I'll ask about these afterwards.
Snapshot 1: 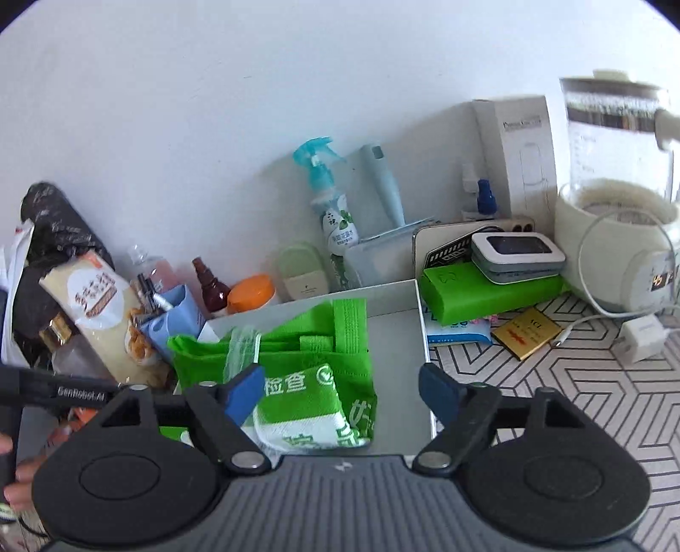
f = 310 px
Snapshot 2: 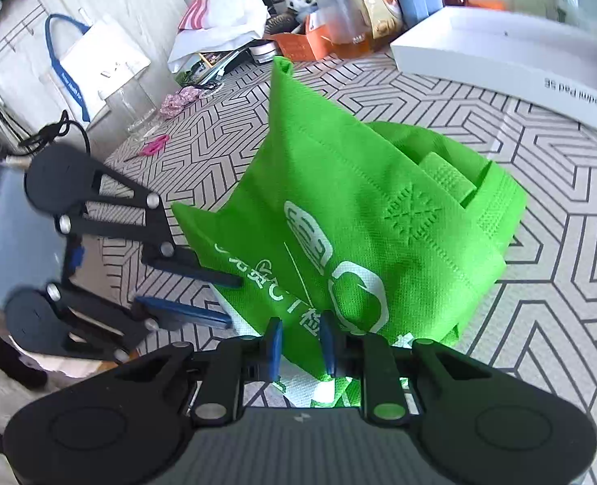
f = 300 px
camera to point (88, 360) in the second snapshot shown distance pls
approximately 13.8 cm
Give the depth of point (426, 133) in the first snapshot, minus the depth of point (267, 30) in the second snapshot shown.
-10.7 cm
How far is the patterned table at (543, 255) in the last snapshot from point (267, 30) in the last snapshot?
approximately 50.5 cm
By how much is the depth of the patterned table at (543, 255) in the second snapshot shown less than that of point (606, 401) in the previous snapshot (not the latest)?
2.4 cm
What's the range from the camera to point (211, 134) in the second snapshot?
approximately 40.6 cm
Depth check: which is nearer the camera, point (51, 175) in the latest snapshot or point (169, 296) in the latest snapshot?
point (51, 175) in the latest snapshot
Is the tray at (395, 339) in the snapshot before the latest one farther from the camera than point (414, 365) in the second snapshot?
yep
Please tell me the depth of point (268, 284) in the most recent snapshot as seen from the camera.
approximately 17.5 cm
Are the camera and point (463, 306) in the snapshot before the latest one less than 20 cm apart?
nope
